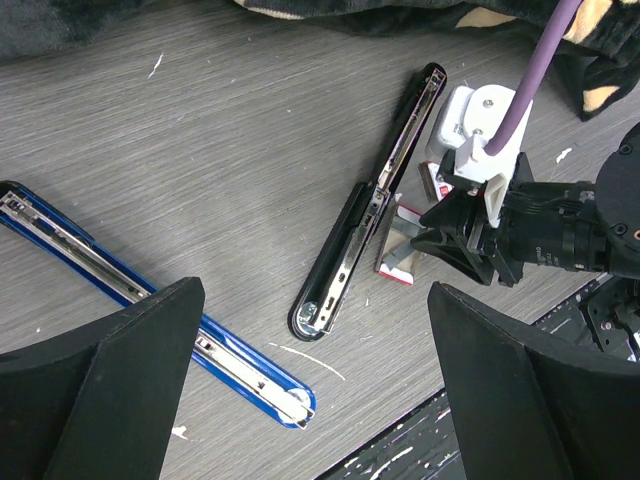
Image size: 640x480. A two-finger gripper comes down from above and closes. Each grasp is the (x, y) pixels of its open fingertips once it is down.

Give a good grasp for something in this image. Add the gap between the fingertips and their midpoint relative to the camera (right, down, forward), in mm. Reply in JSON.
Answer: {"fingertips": [[234, 406], [274, 353]], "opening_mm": 51, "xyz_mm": [-54, 113, 320]}

